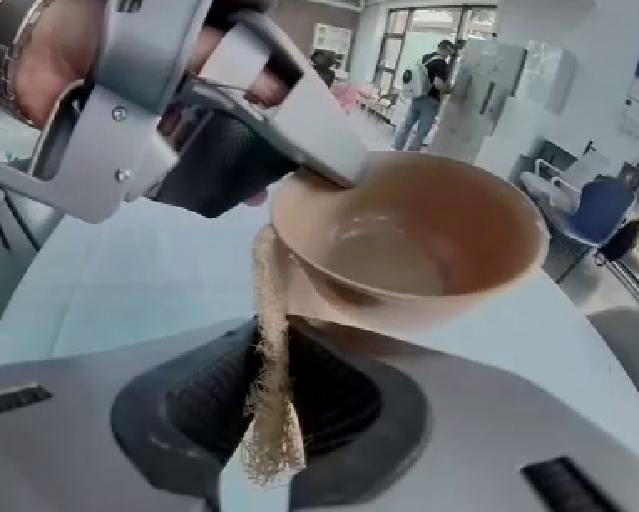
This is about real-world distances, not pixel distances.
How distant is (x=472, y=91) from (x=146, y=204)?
3592 millimetres

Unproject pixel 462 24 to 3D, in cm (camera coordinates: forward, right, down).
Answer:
(261.8, 238.2, -329.3)

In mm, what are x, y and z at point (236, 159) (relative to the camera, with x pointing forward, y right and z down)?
(118, -43, -49)

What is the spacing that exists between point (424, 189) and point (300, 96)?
0.303ft

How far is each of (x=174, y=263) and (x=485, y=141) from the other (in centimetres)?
337.4

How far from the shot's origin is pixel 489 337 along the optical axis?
260 mm

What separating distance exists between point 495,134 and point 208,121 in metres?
3.309

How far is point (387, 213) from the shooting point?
162 mm

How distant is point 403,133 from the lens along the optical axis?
3198mm

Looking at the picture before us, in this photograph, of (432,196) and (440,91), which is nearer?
(432,196)

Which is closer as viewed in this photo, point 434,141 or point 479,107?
point 479,107

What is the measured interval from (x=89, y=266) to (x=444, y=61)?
3590 mm

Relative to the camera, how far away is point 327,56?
173.3 centimetres

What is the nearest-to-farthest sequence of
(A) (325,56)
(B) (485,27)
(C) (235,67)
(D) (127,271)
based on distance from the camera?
1. (C) (235,67)
2. (D) (127,271)
3. (A) (325,56)
4. (B) (485,27)

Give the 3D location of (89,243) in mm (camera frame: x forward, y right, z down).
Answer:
(218, -258, 0)

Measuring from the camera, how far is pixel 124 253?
226mm

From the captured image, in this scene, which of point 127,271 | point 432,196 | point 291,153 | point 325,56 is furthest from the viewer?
point 325,56

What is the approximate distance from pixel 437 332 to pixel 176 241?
0.292 m

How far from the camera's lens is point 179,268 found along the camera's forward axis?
236 mm

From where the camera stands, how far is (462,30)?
2.678 meters

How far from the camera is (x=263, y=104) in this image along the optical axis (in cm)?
10.2

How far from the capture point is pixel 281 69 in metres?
0.098

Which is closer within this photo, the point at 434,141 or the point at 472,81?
the point at 472,81
